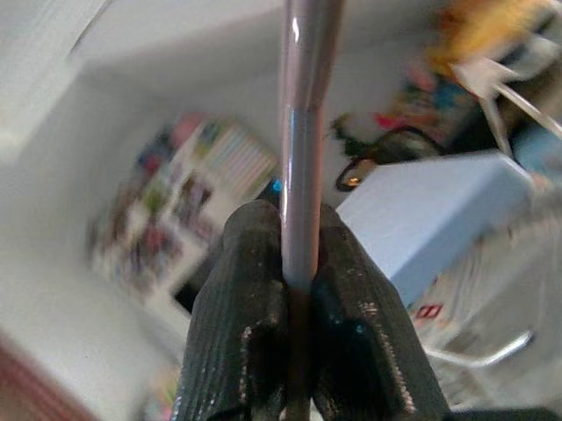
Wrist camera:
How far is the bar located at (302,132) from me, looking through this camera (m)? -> Approximately 0.062 m
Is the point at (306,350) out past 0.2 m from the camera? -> No
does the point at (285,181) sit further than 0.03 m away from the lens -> Yes
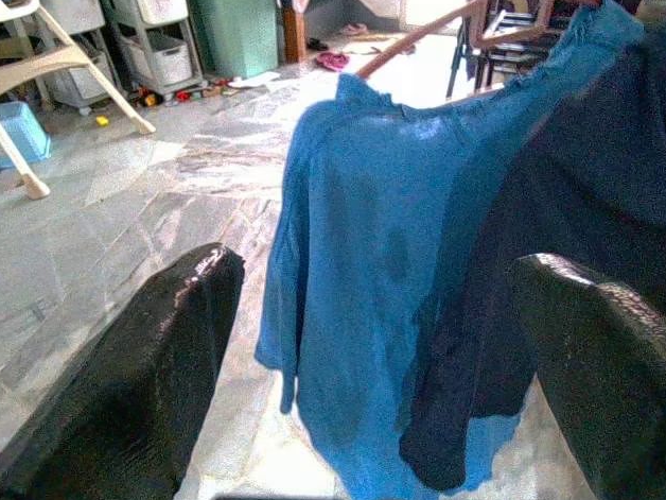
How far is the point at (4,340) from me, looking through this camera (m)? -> Approximately 1.042 m
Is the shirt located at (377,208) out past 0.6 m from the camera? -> No
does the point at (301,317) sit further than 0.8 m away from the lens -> No
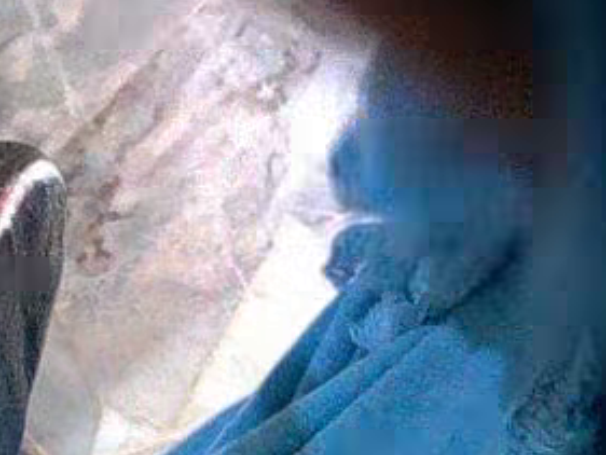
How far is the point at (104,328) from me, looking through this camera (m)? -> Approximately 0.984 m
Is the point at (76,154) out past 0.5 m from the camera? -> Yes
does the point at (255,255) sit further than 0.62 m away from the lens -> Yes
